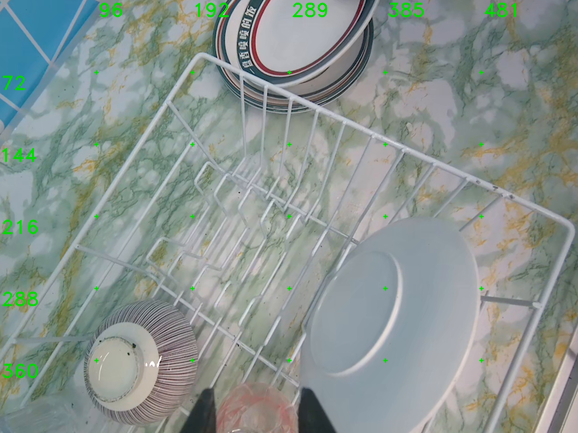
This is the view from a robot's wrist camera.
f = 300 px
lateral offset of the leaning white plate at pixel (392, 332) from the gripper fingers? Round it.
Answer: Right: 3 inches
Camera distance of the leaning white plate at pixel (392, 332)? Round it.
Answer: 7 inches
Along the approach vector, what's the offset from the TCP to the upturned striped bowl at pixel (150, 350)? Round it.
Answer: 5 inches
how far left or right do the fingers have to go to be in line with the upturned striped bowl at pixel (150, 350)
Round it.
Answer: Left: 4 inches
